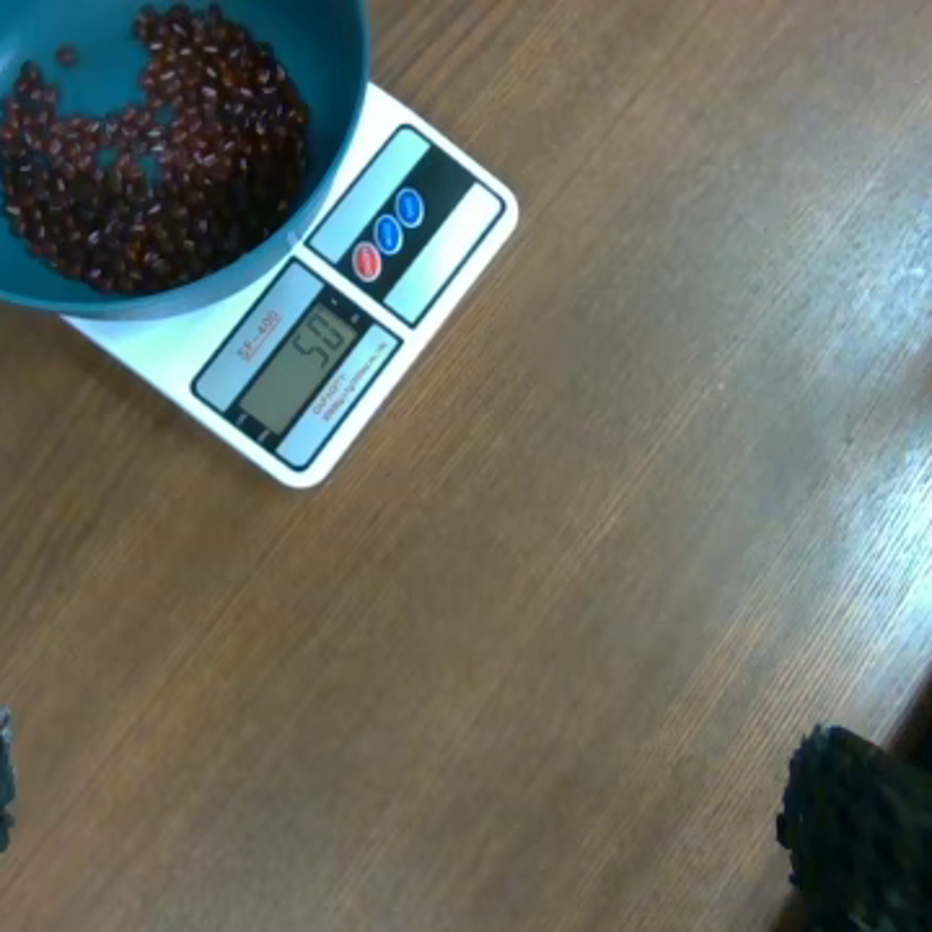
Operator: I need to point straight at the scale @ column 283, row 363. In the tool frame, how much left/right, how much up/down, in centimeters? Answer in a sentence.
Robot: It's 5.1 cm left and 3.6 cm down in the gripper's frame.
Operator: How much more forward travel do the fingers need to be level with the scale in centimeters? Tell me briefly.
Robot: About 24.2 cm along the axis.
